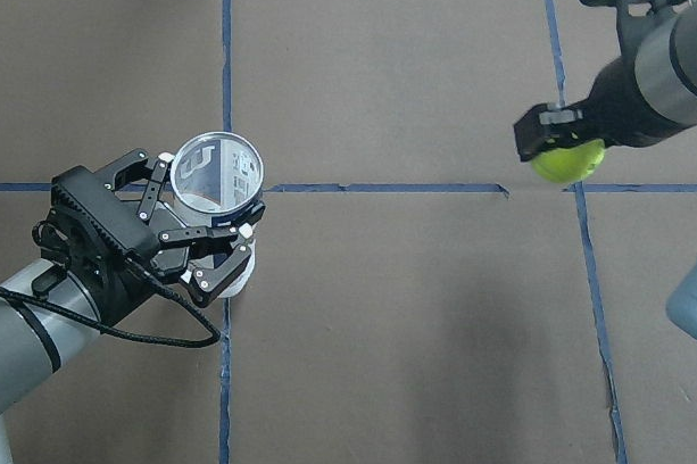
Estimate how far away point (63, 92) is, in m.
0.940
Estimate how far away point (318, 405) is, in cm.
81.3
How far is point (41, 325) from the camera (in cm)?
55.3
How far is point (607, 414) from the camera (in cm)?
81.3
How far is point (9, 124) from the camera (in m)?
0.927
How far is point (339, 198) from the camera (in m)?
0.893
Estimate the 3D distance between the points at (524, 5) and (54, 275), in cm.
72.6
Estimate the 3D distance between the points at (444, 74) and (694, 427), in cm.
47.3
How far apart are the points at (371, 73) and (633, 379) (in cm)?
45.0
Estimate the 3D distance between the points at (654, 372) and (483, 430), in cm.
19.3
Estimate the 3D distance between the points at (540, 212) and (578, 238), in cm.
4.9
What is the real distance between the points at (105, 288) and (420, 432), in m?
0.393
